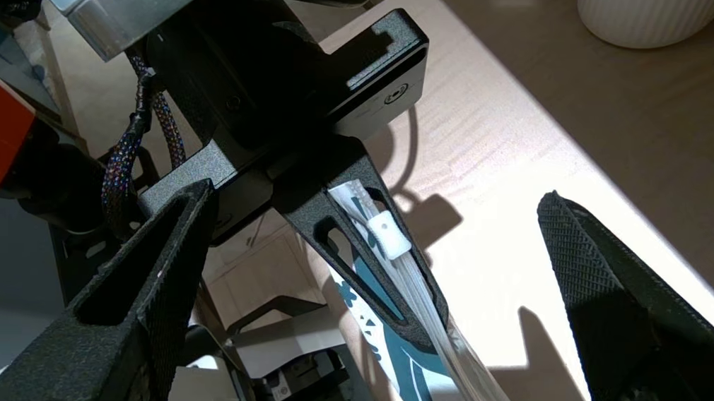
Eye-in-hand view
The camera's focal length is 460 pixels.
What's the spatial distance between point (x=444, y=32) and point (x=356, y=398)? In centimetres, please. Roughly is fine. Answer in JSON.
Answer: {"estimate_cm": 63}
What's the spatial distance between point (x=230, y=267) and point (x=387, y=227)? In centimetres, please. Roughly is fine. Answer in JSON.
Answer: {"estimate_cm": 114}
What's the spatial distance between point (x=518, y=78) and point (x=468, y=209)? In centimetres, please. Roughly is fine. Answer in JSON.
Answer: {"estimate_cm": 11}
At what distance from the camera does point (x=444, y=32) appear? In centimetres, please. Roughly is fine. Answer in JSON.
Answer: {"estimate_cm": 38}
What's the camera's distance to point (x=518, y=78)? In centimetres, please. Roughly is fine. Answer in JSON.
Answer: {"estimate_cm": 34}
